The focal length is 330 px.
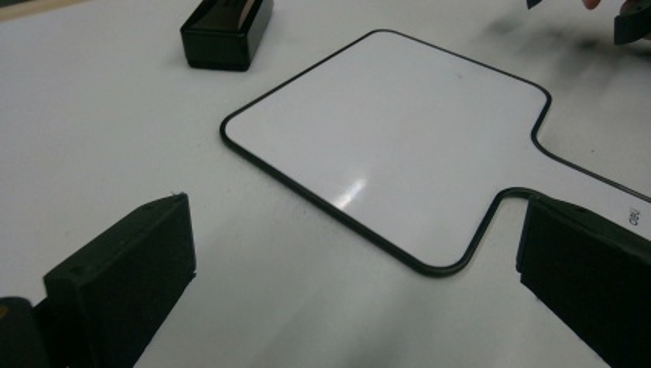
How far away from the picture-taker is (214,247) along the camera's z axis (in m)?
0.157

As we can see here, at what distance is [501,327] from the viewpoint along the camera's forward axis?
0.458 feet

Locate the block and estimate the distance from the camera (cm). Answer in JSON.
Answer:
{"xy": [226, 29], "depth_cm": 24.1}

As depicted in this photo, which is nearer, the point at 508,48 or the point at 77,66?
the point at 77,66

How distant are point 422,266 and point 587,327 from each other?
0.084 metres

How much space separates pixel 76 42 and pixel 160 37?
6.6cm

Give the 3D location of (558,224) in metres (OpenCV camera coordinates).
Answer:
(0.053, 0.009, 0.075)

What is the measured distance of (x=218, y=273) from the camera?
148 millimetres

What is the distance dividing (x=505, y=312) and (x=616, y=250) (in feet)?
0.308

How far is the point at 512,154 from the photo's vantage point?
0.681 ft

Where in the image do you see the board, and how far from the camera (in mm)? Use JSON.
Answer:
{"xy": [384, 121], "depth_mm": 221}

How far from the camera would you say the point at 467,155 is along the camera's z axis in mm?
204

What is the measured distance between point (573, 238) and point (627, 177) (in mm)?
189

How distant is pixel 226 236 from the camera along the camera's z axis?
16.1 centimetres

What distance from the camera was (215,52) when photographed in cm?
24.6

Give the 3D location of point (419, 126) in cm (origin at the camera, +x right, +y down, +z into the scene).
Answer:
(6.2, -3.8, 22.0)

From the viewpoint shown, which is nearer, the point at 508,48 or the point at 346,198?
the point at 346,198

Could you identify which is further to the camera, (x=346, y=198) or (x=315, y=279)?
(x=346, y=198)

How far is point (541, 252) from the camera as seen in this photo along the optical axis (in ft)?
0.263
